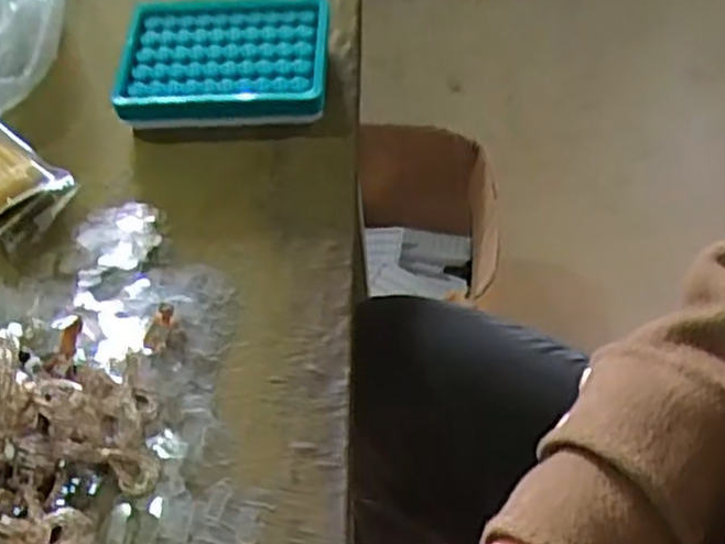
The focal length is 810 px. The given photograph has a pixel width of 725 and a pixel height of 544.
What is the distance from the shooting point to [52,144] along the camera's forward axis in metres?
0.521

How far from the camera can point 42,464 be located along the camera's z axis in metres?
0.369

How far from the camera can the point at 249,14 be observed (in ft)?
1.738

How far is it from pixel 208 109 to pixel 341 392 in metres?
0.208

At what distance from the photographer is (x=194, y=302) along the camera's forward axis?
0.434 metres

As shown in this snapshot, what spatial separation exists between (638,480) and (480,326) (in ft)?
0.734

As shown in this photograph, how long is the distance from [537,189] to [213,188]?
0.981 m

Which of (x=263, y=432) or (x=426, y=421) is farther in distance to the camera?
(x=426, y=421)

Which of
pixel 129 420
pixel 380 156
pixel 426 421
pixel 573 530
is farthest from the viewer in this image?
pixel 380 156

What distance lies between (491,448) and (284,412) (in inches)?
5.54

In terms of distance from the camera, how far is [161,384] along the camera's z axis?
1.326 ft

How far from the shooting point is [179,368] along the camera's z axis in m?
0.414

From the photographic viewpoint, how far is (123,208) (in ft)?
1.550

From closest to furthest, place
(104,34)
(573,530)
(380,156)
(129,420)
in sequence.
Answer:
(573,530) → (129,420) → (104,34) → (380,156)

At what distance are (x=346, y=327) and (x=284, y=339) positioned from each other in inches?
1.29

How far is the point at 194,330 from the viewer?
1.399 ft

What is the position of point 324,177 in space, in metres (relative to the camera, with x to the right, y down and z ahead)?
(-0.023, -0.057, 0.494)

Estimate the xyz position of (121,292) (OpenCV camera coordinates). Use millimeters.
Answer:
(-130, 11, 438)

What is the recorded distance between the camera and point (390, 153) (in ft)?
3.593

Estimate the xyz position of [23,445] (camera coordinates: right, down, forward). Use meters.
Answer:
(-0.157, 0.080, 0.371)

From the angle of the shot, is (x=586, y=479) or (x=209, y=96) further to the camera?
(x=209, y=96)

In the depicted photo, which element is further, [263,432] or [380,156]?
[380,156]

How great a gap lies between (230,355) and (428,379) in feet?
0.393
